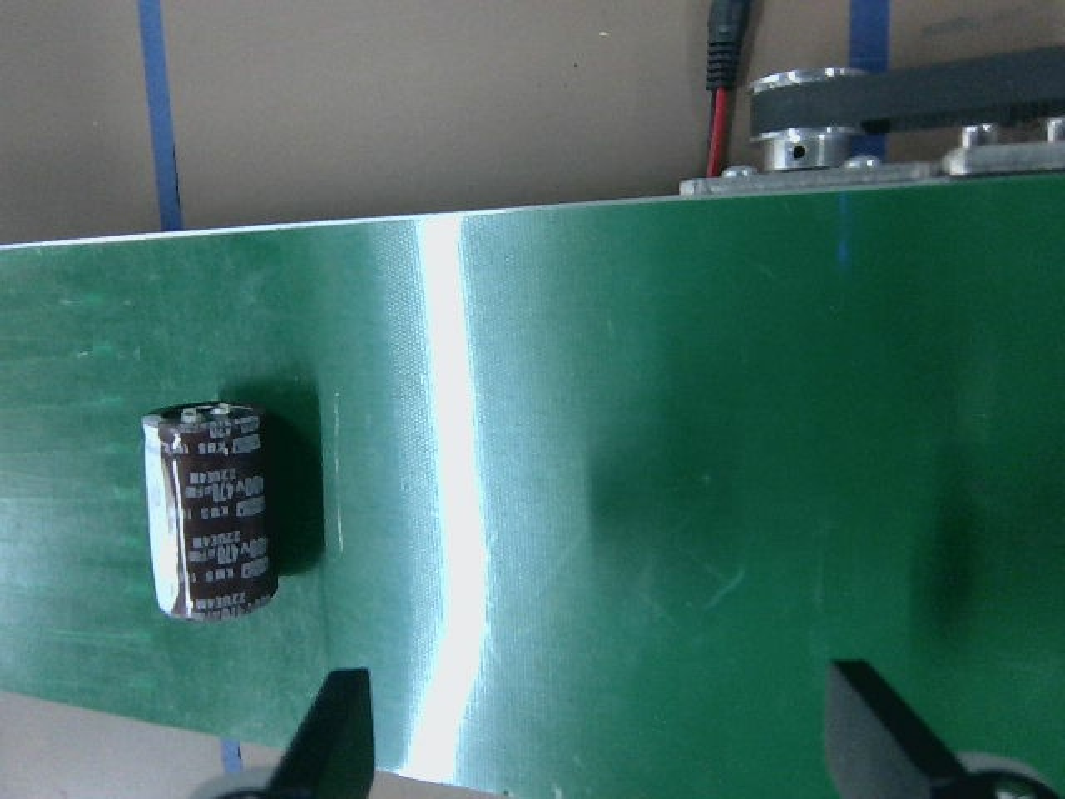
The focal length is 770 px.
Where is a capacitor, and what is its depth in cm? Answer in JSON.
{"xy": [205, 465], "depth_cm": 19.4}
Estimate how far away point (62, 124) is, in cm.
30.0
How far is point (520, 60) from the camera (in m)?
0.239
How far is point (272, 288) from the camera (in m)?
0.205
